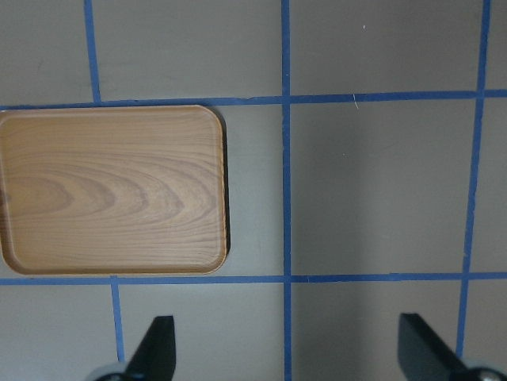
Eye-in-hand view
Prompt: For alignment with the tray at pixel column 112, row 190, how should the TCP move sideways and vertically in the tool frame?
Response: 20 centimeters to the left, then 2 centimeters up

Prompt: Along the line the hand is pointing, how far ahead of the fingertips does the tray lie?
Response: 34 centimeters

